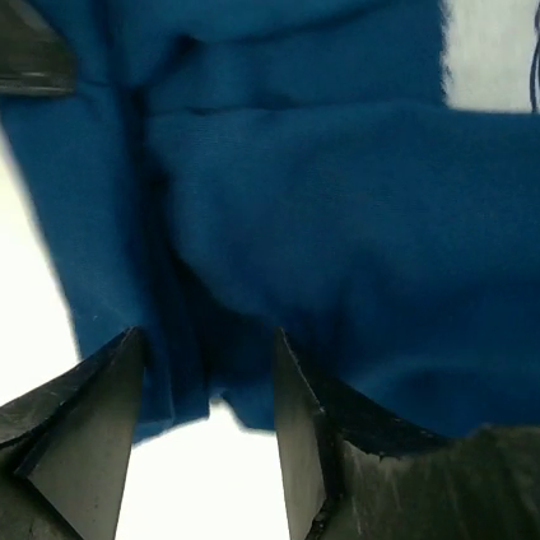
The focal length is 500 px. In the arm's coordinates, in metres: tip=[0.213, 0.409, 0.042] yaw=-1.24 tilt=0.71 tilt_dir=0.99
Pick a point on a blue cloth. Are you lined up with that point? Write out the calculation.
Blue cloth: pixel (305, 157)
Spot straight below the gripper: (235, 321)
Gap right in the picture ≈ 0.019 m
Gap up in the picture ≈ 0.054 m
Picture right, in the arm's axes = (cos(yaw), sin(yaw)) = (cos(-1.24), sin(-1.24)) = (0.325, -0.946)
Picture up, in the arm's axes = (-sin(yaw), cos(yaw)) = (0.946, 0.325)
Move = gap right × picture right + gap up × picture up = 0.019 × (0.325, -0.946) + 0.054 × (0.946, 0.325) = (0.057, 0.000) m
New position = tip + move = (0.213, 0.409) + (0.057, 0.000) = (0.270, 0.409) m
Length of the move = √(0.057² + 0.000²) = 0.057 m
Lined up (within 0.02 m)? 0.057 ≥ 0.02, so no
